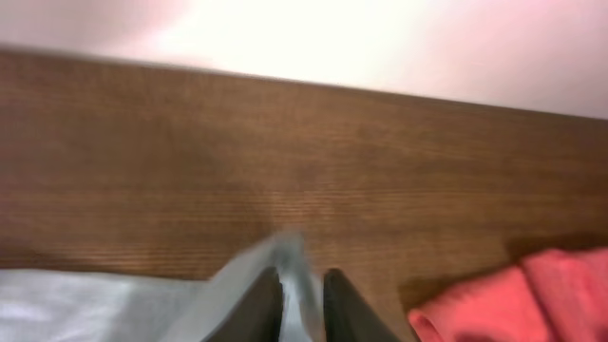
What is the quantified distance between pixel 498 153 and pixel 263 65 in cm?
19.0

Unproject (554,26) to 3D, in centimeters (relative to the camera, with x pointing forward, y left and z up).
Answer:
(17.4, -14.4, 8.2)

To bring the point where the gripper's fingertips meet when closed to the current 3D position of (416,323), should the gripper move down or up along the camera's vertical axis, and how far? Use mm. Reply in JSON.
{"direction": "down", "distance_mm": 53}

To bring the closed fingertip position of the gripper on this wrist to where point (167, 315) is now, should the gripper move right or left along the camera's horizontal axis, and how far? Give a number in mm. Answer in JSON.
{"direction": "left", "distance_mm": 66}

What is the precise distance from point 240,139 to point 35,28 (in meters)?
0.127

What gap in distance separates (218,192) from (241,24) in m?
0.095

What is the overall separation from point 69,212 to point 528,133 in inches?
12.89

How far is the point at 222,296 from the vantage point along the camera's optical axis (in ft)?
0.516

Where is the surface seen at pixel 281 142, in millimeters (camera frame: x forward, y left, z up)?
(197, 12, 17)

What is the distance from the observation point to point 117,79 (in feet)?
0.611

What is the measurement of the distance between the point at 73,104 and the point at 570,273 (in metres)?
0.331

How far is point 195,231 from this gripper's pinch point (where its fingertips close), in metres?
0.094

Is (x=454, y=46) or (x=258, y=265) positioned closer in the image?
(x=258, y=265)

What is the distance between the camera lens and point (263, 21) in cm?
16.8

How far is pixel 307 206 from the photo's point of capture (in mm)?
188

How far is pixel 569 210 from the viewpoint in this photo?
0.776ft

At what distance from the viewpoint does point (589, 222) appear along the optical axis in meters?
0.237

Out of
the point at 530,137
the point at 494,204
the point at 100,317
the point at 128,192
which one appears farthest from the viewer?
the point at 530,137

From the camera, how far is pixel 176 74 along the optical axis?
19.6cm

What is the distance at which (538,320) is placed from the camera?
19.4 centimetres

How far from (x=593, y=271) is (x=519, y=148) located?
0.097 meters

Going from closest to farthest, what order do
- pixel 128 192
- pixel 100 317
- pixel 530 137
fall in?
pixel 100 317 < pixel 128 192 < pixel 530 137

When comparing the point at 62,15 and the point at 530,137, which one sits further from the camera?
the point at 530,137

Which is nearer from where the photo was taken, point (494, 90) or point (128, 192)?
point (128, 192)

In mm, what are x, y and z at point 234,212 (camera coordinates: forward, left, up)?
(177, 38, -24)

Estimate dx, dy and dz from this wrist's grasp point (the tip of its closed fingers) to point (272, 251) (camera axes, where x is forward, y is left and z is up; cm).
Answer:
(7.9, 1.6, -1.1)

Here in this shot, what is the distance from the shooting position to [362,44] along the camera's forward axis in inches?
7.29
